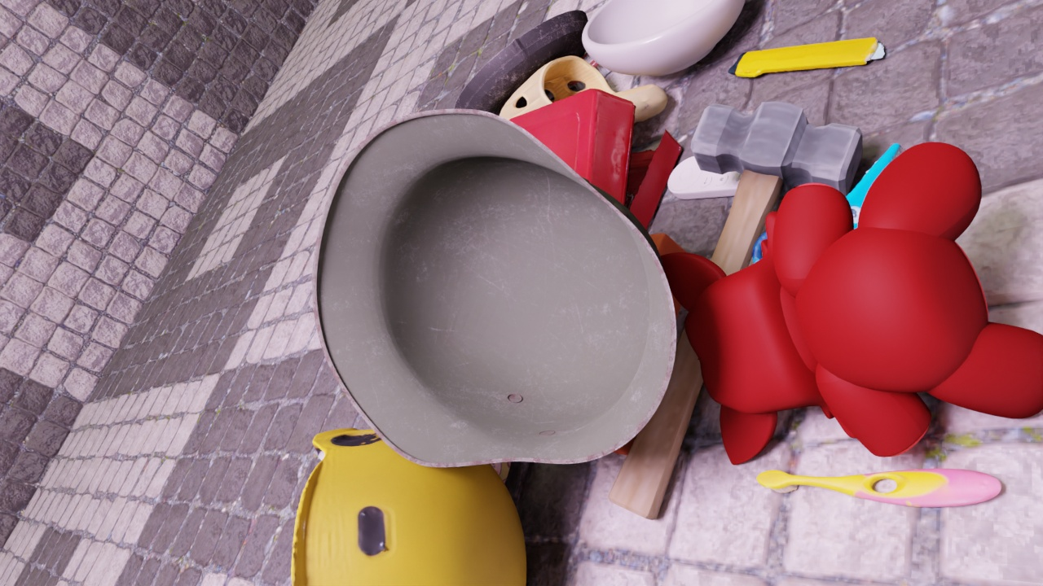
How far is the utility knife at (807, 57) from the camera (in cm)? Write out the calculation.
Edge pixels: (729, 69), (885, 51)
Actual size parallel to the image plane ≈ 14.0 cm
Size in pixels = √((885 − 729)² + (69 − 51)²) = 157 px
Focal length ≈ 750 px
Depth = focal length × actual size / size in pixels = 750 × 14.0 / 157 = 66.9 cm
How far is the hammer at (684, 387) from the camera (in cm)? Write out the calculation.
Edge pixels: (758, 173), (631, 511)
Actual size parallel to the image plane ≈ 26.9 cm
Size in pixels = √((758 − 631)² + (511 − 173)²) = 361 px
Depth = focal length × actual size / size in pixels = 750 × 26.9 / 361 = 55.9 cm
